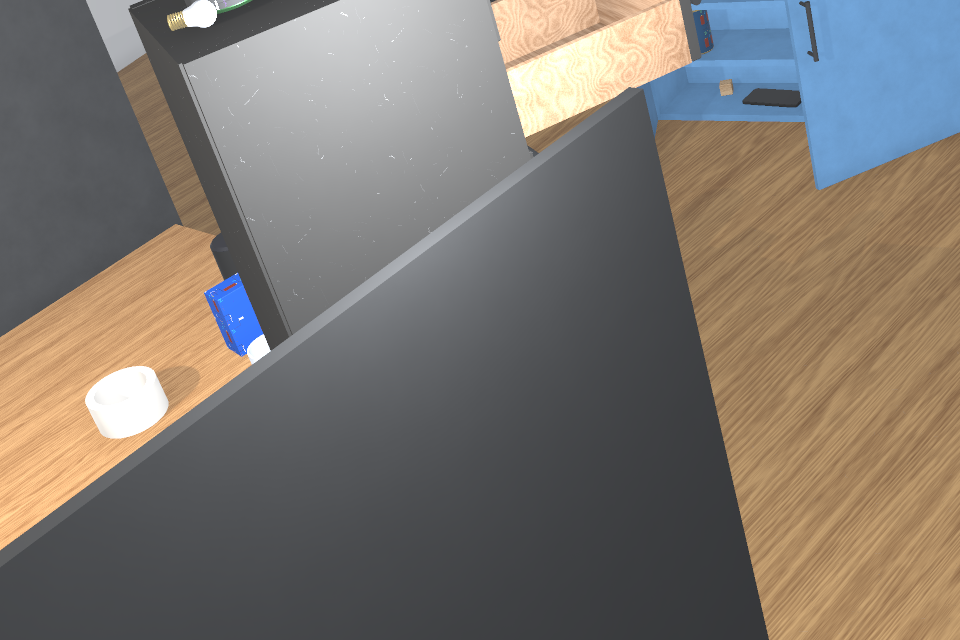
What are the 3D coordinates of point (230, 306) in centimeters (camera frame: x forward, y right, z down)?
(203.6, -35.1, -1.9)

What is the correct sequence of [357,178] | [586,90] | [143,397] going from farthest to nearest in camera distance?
[143,397] > [586,90] > [357,178]

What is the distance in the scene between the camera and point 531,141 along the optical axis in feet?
12.827

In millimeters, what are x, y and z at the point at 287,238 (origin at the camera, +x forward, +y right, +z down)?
(1484, -197, -83)

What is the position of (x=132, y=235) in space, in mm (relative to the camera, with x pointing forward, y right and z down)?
(2466, -591, -144)

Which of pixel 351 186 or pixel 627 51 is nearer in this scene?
pixel 351 186

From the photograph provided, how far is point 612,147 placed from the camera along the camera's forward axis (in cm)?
153.3

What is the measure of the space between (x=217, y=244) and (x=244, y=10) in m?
0.699

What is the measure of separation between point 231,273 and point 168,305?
19.7 centimetres

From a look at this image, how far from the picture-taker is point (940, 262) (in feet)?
9.571

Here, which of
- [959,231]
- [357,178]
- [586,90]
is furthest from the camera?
[959,231]

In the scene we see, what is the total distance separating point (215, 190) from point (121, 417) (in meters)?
0.508

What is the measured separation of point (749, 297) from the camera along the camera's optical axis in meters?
2.997

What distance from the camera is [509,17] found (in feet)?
5.709

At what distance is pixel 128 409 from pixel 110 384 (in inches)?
3.45

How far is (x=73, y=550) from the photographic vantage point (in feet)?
3.837

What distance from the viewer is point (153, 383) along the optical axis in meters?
1.978

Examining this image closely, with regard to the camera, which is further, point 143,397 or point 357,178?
point 143,397

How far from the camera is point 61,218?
2366mm

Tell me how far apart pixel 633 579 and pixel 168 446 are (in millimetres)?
705

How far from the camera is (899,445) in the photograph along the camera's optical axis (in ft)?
8.175

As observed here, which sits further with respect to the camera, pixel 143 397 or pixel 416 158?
pixel 143 397

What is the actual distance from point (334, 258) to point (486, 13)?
297 millimetres
